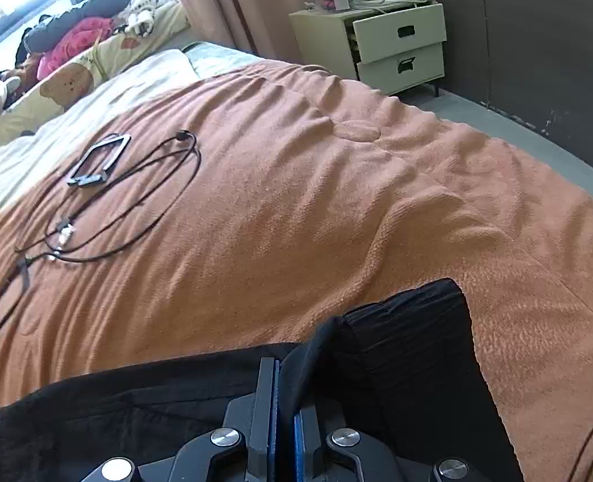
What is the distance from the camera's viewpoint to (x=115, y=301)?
0.25 metres

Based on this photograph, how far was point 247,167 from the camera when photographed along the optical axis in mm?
296

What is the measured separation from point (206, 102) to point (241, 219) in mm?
270

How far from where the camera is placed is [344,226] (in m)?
0.25

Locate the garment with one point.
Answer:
[413,333]

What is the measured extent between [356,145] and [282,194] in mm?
80

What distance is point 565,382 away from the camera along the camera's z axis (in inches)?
5.77

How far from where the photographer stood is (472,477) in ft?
0.20

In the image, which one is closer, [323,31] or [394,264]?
[394,264]

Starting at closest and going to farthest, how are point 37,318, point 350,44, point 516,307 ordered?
point 516,307
point 37,318
point 350,44

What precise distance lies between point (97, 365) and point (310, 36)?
128.4 centimetres

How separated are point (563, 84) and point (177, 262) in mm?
1192

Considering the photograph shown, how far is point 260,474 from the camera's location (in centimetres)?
6.8

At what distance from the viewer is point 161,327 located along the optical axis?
0.23m

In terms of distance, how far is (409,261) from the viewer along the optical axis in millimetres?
225

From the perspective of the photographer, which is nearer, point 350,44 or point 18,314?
point 18,314

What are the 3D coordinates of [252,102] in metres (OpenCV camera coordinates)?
(-0.051, -0.167, 0.415)

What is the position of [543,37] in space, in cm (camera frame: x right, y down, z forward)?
(75.5, -65.2, 79.6)
